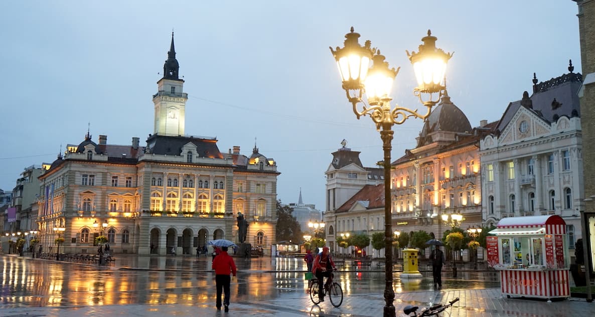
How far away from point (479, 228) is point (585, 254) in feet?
105

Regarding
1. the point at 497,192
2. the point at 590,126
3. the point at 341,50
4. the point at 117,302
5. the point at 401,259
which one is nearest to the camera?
the point at 341,50

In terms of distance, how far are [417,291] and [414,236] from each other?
4068cm

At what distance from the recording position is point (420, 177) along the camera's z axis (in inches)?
2788

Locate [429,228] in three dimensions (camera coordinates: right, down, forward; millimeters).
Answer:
(14644, 7755, 67438)

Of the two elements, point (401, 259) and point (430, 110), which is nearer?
point (430, 110)

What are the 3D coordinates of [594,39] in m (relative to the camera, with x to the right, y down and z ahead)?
(15.70, -6.28, 32.03)

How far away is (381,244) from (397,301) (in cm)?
5151

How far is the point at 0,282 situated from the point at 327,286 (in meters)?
16.7

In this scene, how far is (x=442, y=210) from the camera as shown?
217 ft

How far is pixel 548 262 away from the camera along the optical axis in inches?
752

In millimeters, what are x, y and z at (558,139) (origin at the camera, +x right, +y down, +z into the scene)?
(21354, -1559, 49594)

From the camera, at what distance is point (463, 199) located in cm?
6203

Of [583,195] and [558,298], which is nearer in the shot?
[558,298]

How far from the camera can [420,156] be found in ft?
233

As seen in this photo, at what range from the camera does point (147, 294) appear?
2139 cm

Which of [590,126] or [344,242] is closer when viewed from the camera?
[590,126]

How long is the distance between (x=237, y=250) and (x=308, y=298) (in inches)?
1925

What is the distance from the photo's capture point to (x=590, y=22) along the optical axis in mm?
32375

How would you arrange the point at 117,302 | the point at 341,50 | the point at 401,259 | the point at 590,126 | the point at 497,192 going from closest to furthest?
the point at 341,50, the point at 117,302, the point at 590,126, the point at 497,192, the point at 401,259

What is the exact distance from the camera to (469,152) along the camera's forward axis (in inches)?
2438

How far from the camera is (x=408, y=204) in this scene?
7344cm

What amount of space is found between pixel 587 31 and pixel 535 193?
74.9 feet
